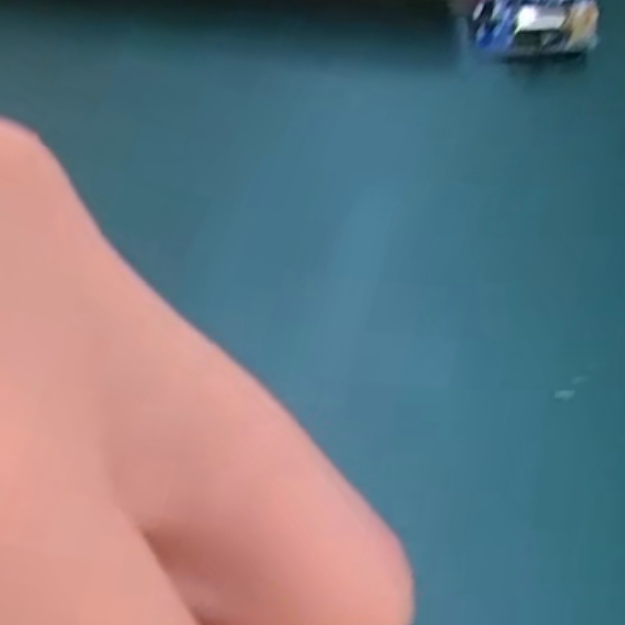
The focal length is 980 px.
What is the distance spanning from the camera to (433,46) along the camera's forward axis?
0.186m

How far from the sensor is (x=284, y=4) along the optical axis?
0.181m

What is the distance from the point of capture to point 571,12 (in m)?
0.177

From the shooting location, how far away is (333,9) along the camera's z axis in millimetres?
182

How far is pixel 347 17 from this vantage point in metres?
0.182

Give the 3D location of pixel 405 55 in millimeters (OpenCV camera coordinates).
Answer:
(18, -49, 186)

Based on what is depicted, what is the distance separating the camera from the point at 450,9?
7.23 inches

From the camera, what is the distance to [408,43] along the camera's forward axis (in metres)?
0.185

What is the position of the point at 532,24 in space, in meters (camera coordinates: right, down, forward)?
(0.041, -0.053, 0.180)

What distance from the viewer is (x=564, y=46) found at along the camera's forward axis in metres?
0.180

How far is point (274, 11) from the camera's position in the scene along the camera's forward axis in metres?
0.183
